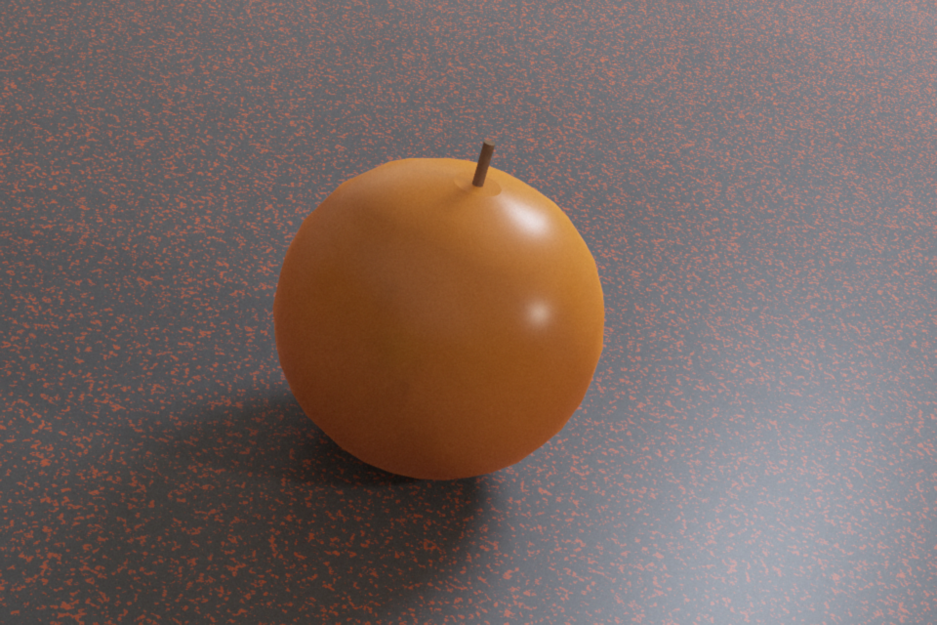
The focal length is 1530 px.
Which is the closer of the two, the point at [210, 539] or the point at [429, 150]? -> the point at [210, 539]
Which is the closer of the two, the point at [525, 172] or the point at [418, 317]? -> the point at [418, 317]
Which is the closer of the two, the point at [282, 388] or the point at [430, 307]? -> the point at [430, 307]
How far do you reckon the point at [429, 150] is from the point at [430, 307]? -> 8.0 inches
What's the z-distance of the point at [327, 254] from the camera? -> 12.7 inches
